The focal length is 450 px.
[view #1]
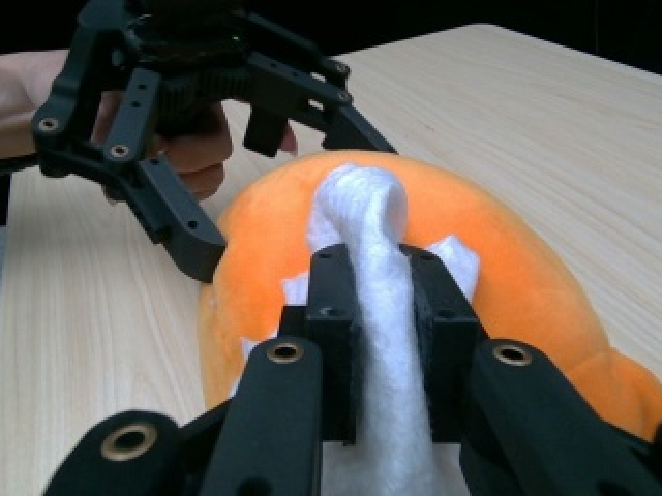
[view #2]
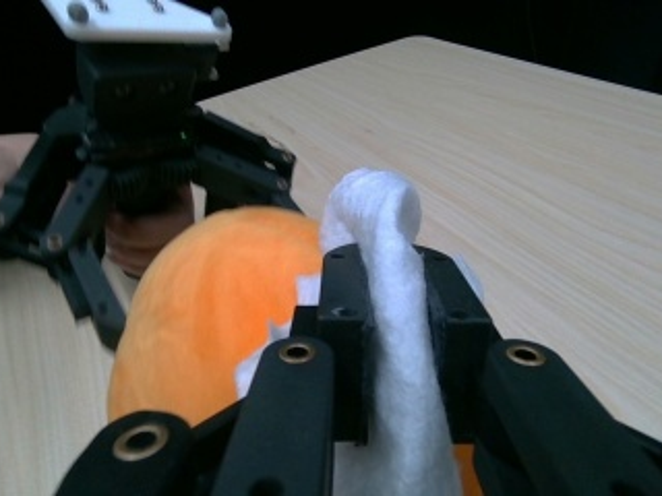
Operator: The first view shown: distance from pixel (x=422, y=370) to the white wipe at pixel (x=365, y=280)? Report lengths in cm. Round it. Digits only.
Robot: 2
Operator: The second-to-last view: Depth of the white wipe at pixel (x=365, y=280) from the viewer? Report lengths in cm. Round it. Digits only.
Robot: 9
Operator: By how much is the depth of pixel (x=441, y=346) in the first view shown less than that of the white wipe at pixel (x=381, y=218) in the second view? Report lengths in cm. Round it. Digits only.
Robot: 3
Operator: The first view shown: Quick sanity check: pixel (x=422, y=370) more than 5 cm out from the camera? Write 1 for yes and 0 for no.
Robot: 1
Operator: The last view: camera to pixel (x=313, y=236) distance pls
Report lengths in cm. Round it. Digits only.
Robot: 15
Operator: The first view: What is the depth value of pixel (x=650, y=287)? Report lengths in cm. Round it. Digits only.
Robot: 24
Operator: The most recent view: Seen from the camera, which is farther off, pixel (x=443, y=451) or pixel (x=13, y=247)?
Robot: pixel (x=13, y=247)
